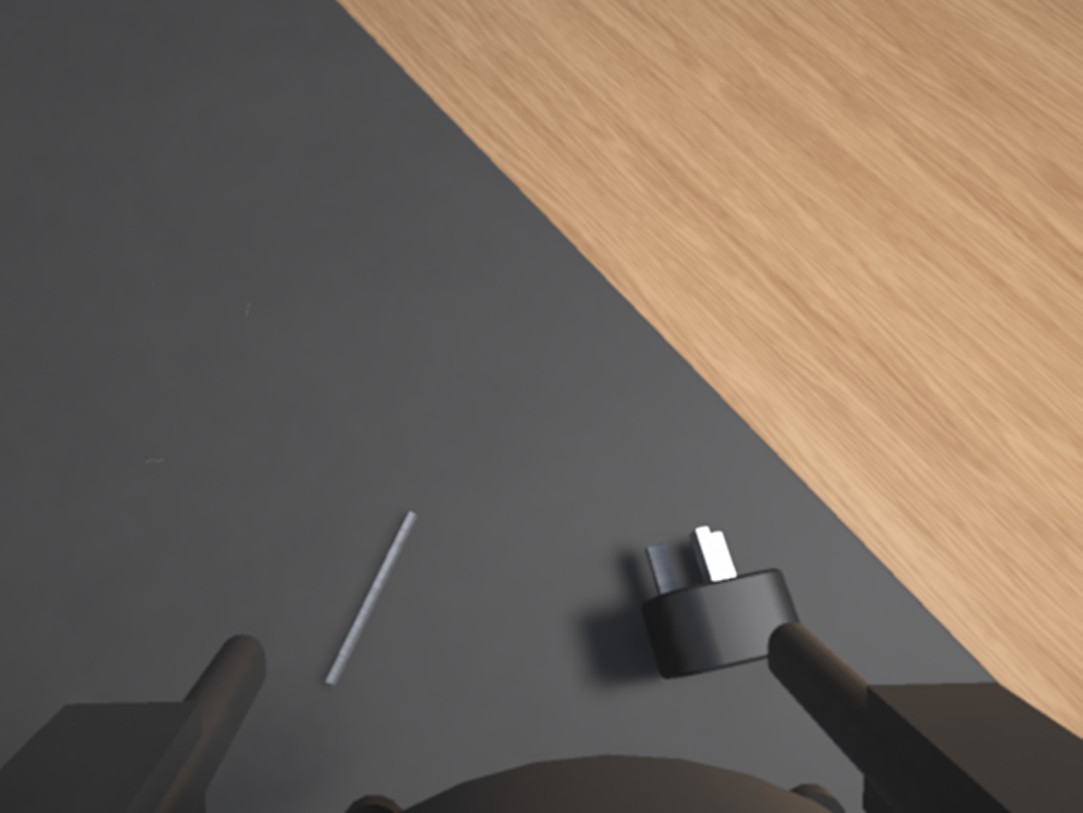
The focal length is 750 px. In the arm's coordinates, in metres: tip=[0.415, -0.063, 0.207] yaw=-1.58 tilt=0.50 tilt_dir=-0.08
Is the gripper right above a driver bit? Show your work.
Driver bit: pixel (370, 599)
Spot straight below the gripper: (473, 682)
Error right in the image: about -0.036 m
Error up in the image: about 0.029 m
Image right, in the arm's axes = (cos(yaw), sin(yaw)) = (cos(-1.58), sin(-1.58)) = (-0.009, -1.000)
Image up, in the arm's axes = (-sin(yaw), cos(yaw)) = (1.000, -0.009)
Move = error right * image right + error up * image up = -0.036 * (-0.009, -1.000) + 0.029 * (1.000, -0.009) = (0.029, 0.036) m
Target = tip + move = (0.415, -0.063) + (0.029, 0.036) = (0.444, -0.027) m
Length of the move = sqrt(0.029^2 + 0.036^2) = 0.046 m
Lined up (within 0.02 m)? 0.046 >= 0.02, so no
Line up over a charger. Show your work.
Charger: pixel (712, 611)
Spot straight below the gripper: (473, 682)
Error right in the image: about 0.074 m
Error up in the image: about 0.019 m
Image right, in the arm's axes = (cos(yaw), sin(yaw)) = (cos(-1.58), sin(-1.58)) = (-0.009, -1.000)
Image up, in the arm's axes = (-sin(yaw), cos(yaw)) = (1.000, -0.009)
Move = error right * image right + error up * image up = 0.074 * (-0.009, -1.000) + 0.019 * (1.000, -0.009) = (0.018, -0.074) m
Target = tip + move = (0.415, -0.063) + (0.018, -0.074) = (0.433, -0.137) m
Length of the move = sqrt(0.018^2 + (-0.074)^2) = 0.076 m
Lined up before moving (within 0.02 m)? 0.076 >= 0.02, so no
